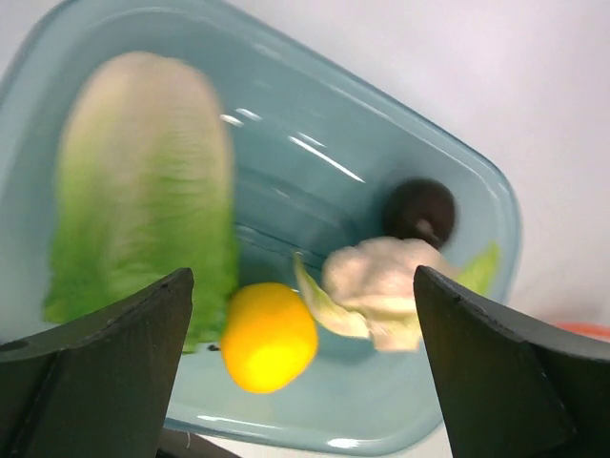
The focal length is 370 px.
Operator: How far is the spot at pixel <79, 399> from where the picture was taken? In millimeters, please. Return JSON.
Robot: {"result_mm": 76}
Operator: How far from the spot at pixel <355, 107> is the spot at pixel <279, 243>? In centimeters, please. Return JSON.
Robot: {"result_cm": 12.8}
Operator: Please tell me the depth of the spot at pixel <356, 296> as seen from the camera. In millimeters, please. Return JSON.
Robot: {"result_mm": 264}
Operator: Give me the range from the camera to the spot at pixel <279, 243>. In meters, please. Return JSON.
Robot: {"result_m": 0.321}
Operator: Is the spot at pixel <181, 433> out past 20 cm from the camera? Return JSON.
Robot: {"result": true}
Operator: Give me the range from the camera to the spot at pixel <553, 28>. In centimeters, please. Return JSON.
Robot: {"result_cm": 38.2}
